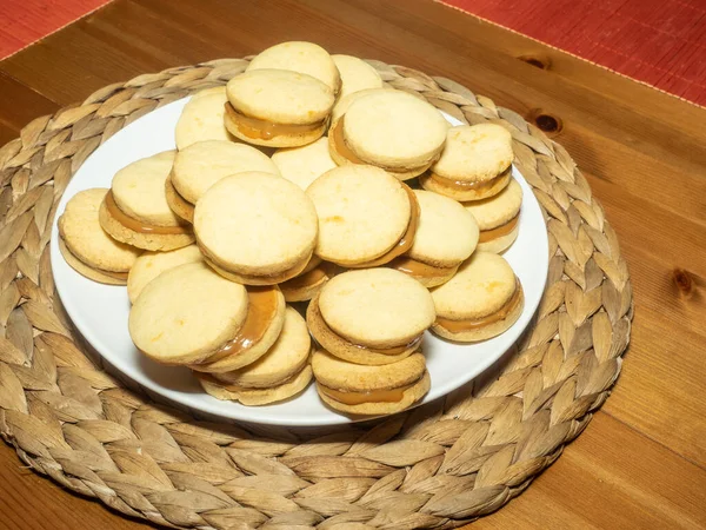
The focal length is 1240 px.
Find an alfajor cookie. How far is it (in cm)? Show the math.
Position in the image: (371, 316)
Edge pixels: (306, 319), (434, 312)
Size in pixels = √((434 − 306)² + (319 − 312)²) = 128 px
Actual size ≈ 6.4 cm
Distance = focal length × actual size ÷ size in pixels = 1240 × 6.4 ÷ 128 = 62.0 cm
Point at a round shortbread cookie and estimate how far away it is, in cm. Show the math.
Position in the image: (257, 225)
Edge pixels: (194, 212), (315, 237)
Size in pixels = √((315 − 194)² + (237 − 212)²) = 124 px
Actual size ≈ 6.2 cm
Distance = focal length × actual size ÷ size in pixels = 1240 × 6.2 ÷ 124 = 62.0 cm
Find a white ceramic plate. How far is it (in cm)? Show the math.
Position in the image: (308, 406)
Edge pixels: (54, 269), (520, 332)
Size in pixels = √((520 − 54)² + (332 − 269)²) = 470 px
Actual size ≈ 24.8 cm
Distance = focal length × actual size ÷ size in pixels = 1240 × 24.8 ÷ 470 = 65.4 cm
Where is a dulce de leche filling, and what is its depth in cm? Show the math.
Position in the image: (366, 395)
Edge pixels: (321, 392), (417, 382)
Size in pixels = √((417 − 321)² + (392 − 382)²) = 97 px
Actual size ≈ 4.8 cm
Distance = focal length × actual size ÷ size in pixels = 1240 × 4.8 ÷ 97 = 61.4 cm
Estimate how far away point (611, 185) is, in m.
0.834
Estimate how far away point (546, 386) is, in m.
0.682
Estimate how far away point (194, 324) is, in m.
0.605
